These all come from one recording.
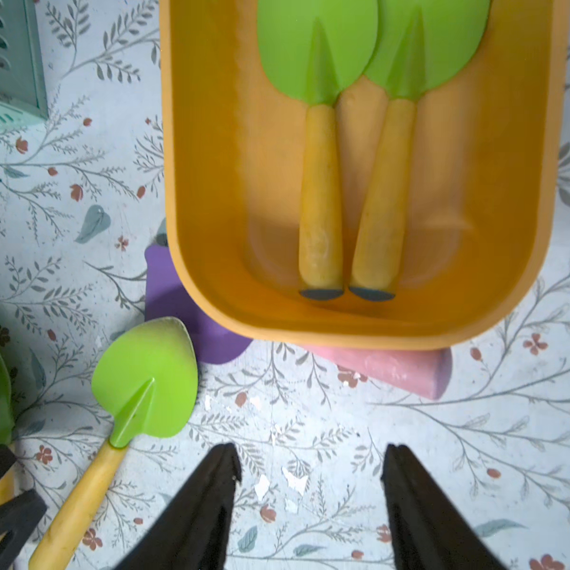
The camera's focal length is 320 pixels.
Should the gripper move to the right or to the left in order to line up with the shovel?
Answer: left
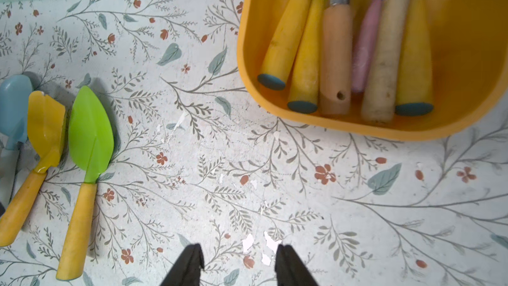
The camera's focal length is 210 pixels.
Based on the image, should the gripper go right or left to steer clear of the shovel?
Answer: right
